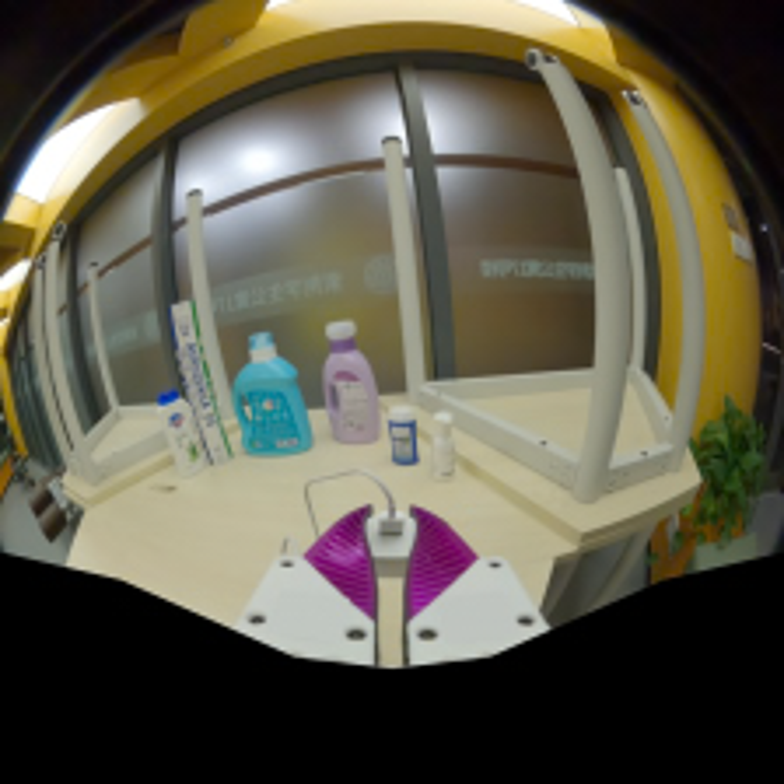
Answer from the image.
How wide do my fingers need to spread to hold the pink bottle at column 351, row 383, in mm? 112 mm
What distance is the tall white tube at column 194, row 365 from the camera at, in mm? 567 mm
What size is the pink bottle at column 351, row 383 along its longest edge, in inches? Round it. 11 in
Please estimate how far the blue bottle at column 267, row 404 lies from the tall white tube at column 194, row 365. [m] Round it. 0.19 m
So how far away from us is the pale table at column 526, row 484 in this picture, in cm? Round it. 45 cm
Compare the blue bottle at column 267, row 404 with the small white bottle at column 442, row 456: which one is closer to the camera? the small white bottle
